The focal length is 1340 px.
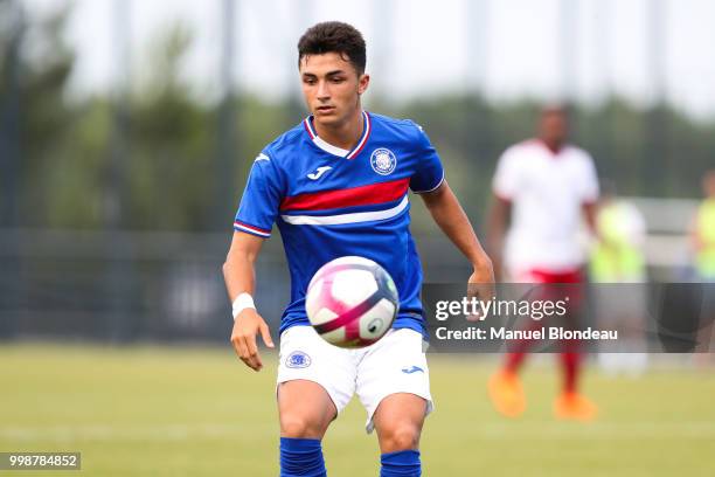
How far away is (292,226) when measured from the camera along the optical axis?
5621 mm

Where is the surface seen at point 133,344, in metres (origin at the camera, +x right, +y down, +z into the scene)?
(-3.64, 1.72, 21.73)

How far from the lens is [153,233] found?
2266 centimetres

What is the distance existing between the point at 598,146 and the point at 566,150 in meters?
13.2

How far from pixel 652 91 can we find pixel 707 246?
296 inches

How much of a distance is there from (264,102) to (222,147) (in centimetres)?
109

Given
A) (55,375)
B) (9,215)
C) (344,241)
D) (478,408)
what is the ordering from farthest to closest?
(9,215), (55,375), (478,408), (344,241)

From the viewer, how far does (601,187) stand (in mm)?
20250

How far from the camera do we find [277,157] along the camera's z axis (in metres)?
5.52

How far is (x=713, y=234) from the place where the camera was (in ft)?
57.0

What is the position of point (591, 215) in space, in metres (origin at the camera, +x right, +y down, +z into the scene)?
(2.06, -0.20, 11.73)

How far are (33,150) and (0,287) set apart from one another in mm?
3065

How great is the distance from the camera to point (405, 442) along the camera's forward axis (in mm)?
5172

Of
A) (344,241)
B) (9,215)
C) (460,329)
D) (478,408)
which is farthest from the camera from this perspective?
(9,215)

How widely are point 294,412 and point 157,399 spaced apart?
7.40 m

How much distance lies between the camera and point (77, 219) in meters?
23.0

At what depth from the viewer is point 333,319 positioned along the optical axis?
5117mm

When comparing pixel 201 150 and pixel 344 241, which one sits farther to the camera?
pixel 201 150

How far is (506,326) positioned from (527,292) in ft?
3.81

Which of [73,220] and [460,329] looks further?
[73,220]

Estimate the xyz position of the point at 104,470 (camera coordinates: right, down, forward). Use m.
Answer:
(-1.41, 1.29, 7.45)

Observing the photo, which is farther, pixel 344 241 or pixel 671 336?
pixel 671 336

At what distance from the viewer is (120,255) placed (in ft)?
71.9
